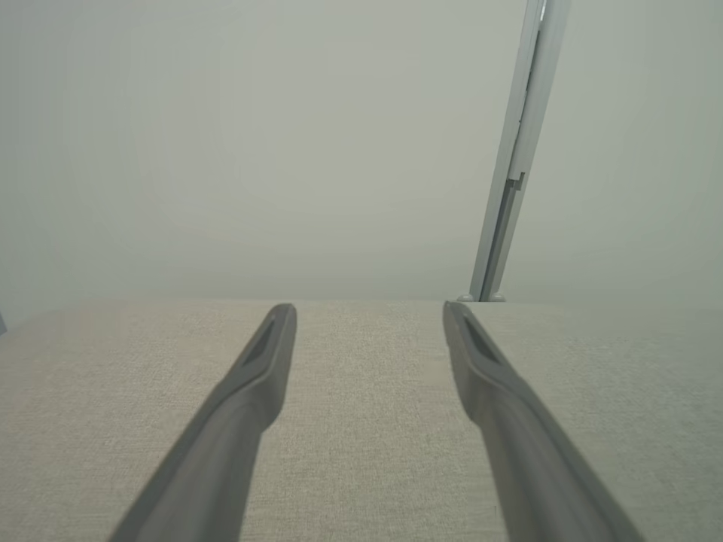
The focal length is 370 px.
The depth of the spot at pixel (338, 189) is 67.6 cm.
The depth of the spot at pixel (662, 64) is 64.3 cm.
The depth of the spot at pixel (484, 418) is 7.6 cm.
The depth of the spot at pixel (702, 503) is 21.4 cm.
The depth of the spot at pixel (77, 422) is 25.9 cm.
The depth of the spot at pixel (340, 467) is 23.1 cm.
